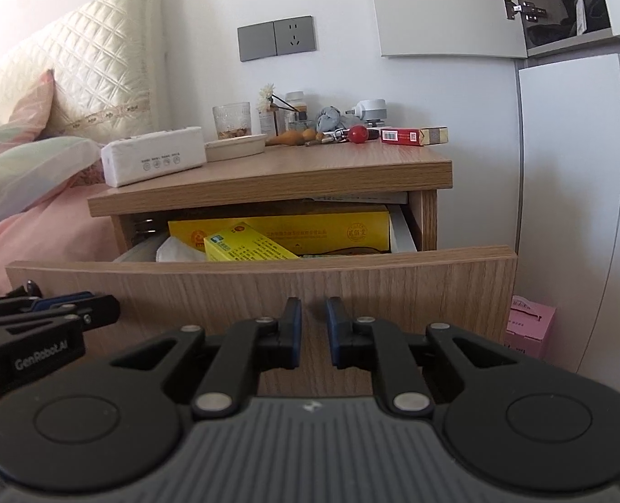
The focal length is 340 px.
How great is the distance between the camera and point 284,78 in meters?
0.677

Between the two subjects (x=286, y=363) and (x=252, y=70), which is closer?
(x=286, y=363)

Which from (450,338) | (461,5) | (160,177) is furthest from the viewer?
(461,5)

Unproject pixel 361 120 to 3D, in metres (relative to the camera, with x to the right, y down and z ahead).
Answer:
(0.104, -0.263, 0.640)

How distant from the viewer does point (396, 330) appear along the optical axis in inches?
3.71

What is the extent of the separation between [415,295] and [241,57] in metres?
0.719

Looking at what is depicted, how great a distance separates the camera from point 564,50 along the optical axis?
1.393 ft

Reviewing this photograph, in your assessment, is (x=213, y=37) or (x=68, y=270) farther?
(x=213, y=37)

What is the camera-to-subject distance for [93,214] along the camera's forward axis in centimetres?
34.6

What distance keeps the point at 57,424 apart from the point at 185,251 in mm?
327

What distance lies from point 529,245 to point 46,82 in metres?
1.252

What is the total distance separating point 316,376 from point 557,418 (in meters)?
0.126

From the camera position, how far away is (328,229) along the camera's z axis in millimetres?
361

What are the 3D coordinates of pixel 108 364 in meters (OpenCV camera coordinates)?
(-0.047, 0.027, 0.066)

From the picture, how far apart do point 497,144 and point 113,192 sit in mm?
768

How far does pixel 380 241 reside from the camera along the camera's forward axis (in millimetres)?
355

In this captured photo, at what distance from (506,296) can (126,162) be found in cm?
41.6

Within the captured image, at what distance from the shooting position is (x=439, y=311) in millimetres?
142

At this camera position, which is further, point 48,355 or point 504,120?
point 504,120

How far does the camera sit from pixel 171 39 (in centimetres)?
65.5

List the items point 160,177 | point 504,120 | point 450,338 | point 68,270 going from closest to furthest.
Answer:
point 450,338 < point 68,270 < point 160,177 < point 504,120

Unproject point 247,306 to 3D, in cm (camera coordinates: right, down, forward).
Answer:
(-2.9, 2.6, 15.5)

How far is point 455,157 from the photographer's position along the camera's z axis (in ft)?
2.305
